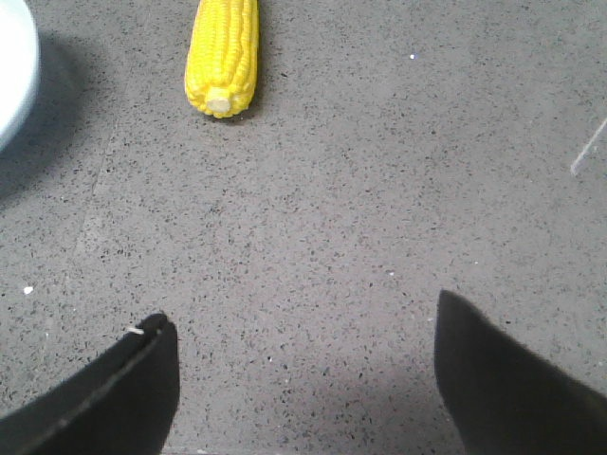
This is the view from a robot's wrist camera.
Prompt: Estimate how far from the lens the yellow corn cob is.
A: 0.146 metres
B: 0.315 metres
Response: B

